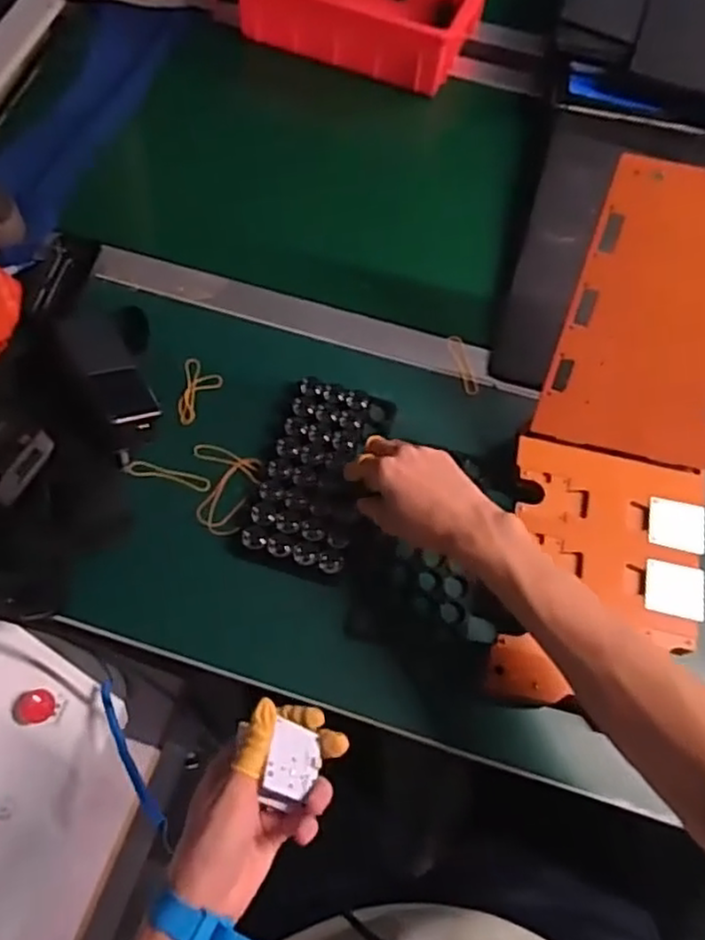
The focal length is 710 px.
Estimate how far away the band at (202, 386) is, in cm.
71.1
